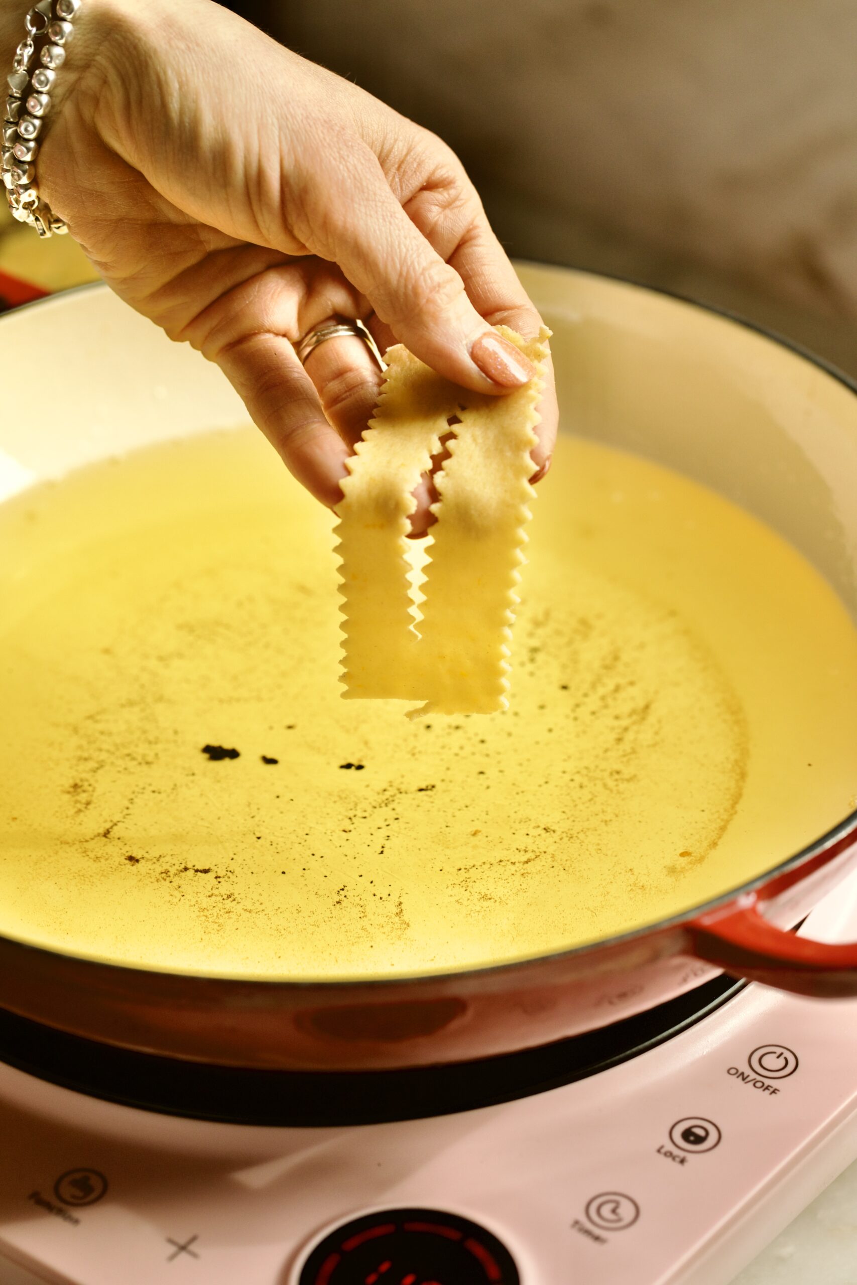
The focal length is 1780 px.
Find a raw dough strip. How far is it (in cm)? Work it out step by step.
Location: (479, 546)
Edge pixels: (453, 712), (514, 334)
Size in the image = sqrt((514 - 453)^2 + (712 - 334)^2) = 383 px
Physical size: about 9.2 cm
Distance = focal length * physical size / size in the image = 1780 * 9.2 / 383 = 42.8 cm
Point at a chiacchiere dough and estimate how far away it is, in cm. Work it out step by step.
Location: (456, 550)
Edge pixels: (414, 712), (499, 327)
Size in the image = sqrt((499 - 414)^2 + (712 - 327)^2) = 394 px
Physical size: about 9.5 cm
Distance = focal length * physical size / size in the image = 1780 * 9.5 / 394 = 42.9 cm
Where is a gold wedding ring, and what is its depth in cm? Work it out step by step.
Location: (338, 334)
Edge pixels: (301, 340), (374, 341)
Size in the image = sqrt((374 - 301)^2 + (341 - 340)^2) = 73 px
Physical size: about 2.1 cm
Distance = focal length * physical size / size in the image = 1780 * 2.1 / 73 = 51.2 cm
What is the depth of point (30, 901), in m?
0.425
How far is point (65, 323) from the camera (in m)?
0.581
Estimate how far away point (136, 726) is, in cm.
48.4
